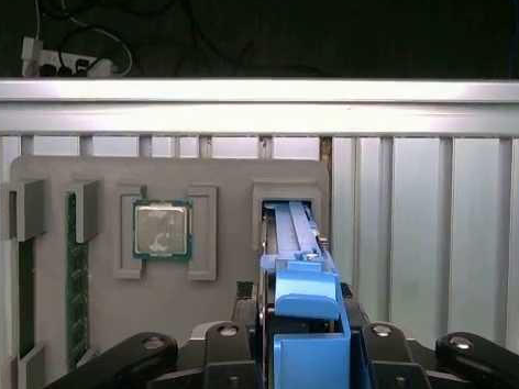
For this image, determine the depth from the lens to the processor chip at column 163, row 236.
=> About 26.9 centimetres.
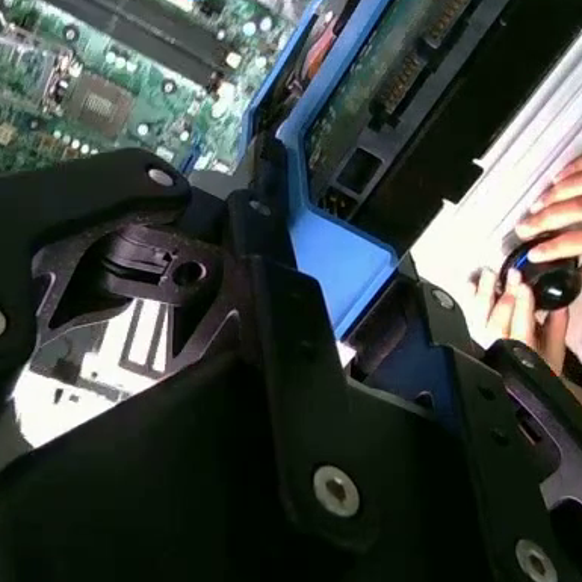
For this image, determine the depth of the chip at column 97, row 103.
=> About 43.3 centimetres.
